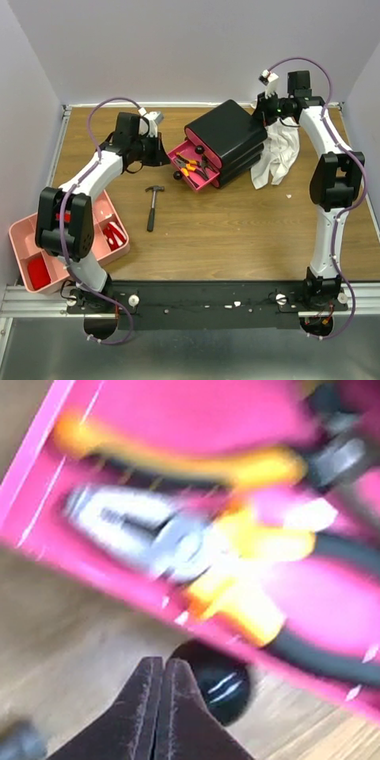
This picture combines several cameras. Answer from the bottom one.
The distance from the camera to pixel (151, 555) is 0.203 m.
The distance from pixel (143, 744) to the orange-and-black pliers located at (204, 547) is 0.121 m.
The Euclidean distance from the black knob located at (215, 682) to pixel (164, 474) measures 0.070 m.
